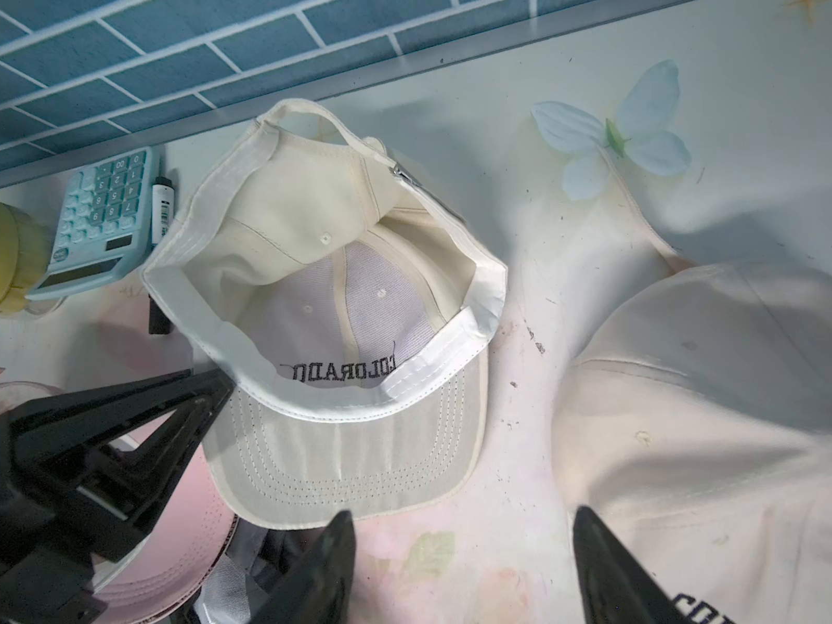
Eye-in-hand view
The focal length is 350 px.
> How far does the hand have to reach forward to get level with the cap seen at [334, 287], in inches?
around 8.9 in
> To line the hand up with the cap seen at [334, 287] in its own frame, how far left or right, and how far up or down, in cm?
left 10.9 cm, down 2.4 cm
